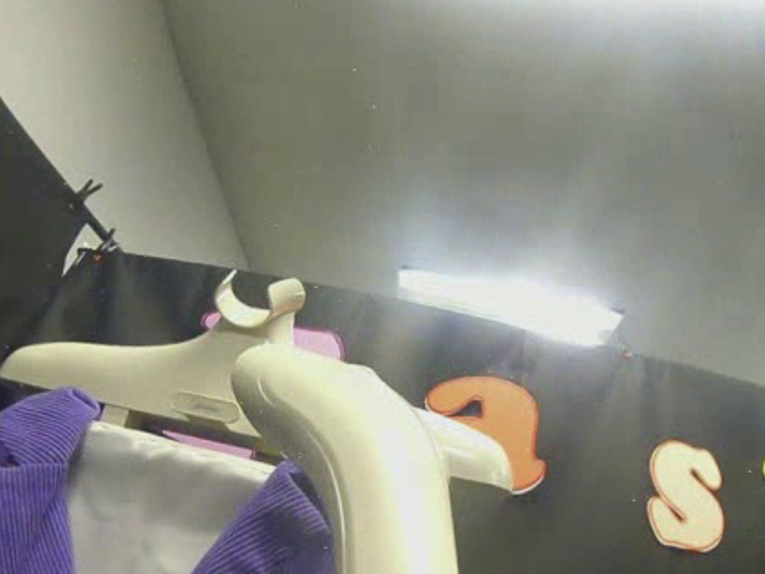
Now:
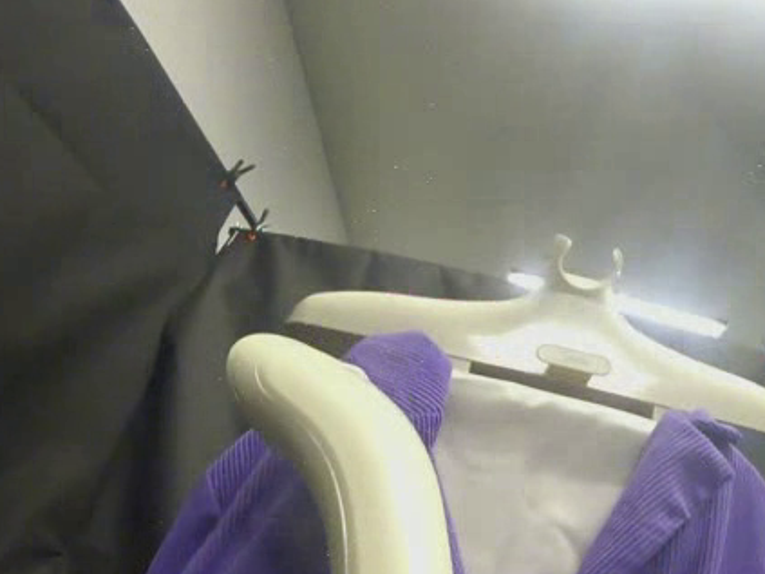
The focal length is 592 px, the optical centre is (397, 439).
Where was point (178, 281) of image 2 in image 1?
[19, 309]
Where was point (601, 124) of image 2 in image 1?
[479, 120]
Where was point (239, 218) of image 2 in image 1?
[90, 238]
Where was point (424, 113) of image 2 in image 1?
[303, 115]
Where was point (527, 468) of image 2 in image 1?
[145, 517]
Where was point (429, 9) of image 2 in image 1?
[305, 12]
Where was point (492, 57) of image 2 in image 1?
[368, 56]
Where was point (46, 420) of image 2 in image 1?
out of view
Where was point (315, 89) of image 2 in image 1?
[197, 95]
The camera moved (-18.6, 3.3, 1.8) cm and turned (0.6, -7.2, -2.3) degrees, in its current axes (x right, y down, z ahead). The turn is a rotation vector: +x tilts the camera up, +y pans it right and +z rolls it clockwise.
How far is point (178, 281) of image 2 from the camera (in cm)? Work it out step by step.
Match in image 1: (19, 309)
Lens distortion: too large to triangulate
Depth by eye ≈ 103.2 cm
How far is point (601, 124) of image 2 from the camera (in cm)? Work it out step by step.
Match in image 1: (479, 120)
Lens distortion: too large to triangulate
Depth by eye ≈ 198.2 cm
